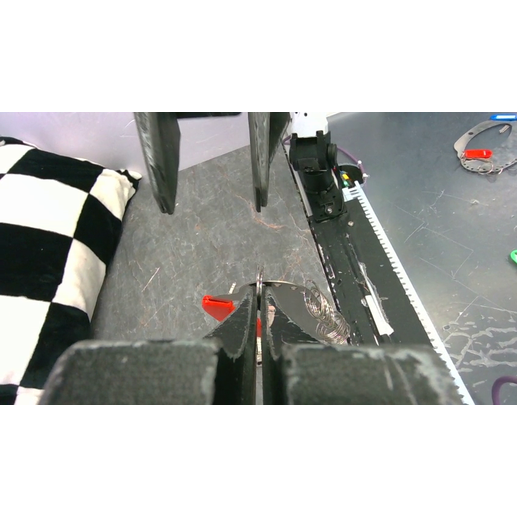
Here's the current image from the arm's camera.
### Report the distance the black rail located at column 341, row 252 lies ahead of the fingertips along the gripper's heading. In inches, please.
Around 10.0 inches forward.

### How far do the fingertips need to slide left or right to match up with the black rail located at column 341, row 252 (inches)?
I'd say 6.2 inches right.

